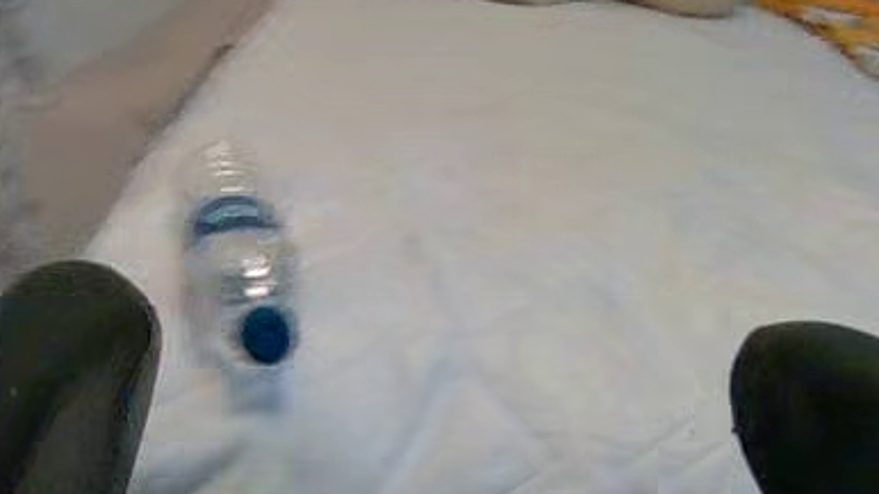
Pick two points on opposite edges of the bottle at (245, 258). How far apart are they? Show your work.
Physical size ≈ 5.9 cm
Edges: (185, 258), (294, 258)
Apparent size = 294 - 185 = 109 px
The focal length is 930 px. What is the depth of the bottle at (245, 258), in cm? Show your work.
Depth = focal length × physical size / apparent size = 930 × 5.9 / 109 = 50.3 cm
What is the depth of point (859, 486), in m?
0.082
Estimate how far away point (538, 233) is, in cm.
66.5
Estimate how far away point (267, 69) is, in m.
0.928
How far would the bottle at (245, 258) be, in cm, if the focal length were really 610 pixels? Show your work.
Depth = focal length × physical size / apparent size = 610 × 5.9 / 109 = 33.0 cm
